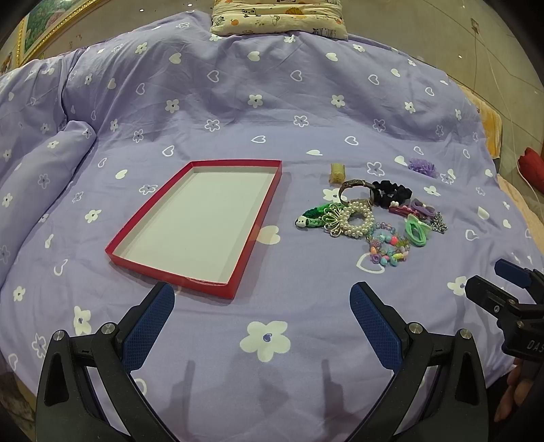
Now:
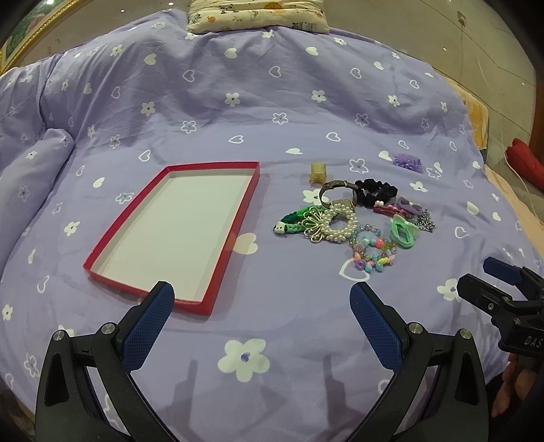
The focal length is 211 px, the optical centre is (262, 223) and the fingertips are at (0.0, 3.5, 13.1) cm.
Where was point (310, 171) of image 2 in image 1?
[330, 171]
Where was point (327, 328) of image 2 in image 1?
[346, 314]
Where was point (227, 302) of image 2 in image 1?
[250, 287]
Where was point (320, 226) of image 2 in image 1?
[339, 221]
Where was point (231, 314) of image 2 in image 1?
[253, 298]
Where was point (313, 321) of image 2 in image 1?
[332, 307]
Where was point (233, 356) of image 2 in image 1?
[255, 336]
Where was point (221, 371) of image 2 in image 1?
[243, 350]
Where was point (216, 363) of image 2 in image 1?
[238, 343]
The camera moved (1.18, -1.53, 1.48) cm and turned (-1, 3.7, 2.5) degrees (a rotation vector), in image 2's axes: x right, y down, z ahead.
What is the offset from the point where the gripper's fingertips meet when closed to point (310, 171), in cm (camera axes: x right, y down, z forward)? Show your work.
Same point in image 1: (330, 171)
Lens distortion: small
Without the rotation = (330, 171) rotated by (1, -3.7, -2.5) degrees = (313, 165)
Parallax in y = 165 - 171 = -6 px, too small to triangulate
Depth ≈ 34.8 cm
Right of the camera ≈ 8.3 cm
Down from the camera ≈ -9.0 cm
From the fingertips = (right, down, depth) - fingertips = (8.3, -9.0, 34.8) - (0.0, 3.5, 13.1) = (8.3, -12.5, 21.7) cm
Between the fingers? no
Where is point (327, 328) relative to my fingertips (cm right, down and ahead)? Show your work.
Same point in image 1: (346, 314)
Lens distortion: too large to triangulate
Depth ≈ 16.5 cm
Right of the camera ≈ 5.9 cm
Down from the camera ≈ 9.4 cm
From the fingertips = (right, down, depth) - fingertips = (5.9, 9.4, 16.5) - (0.0, 3.5, 13.1) = (5.9, 5.9, 3.4) cm
Between the fingers? no
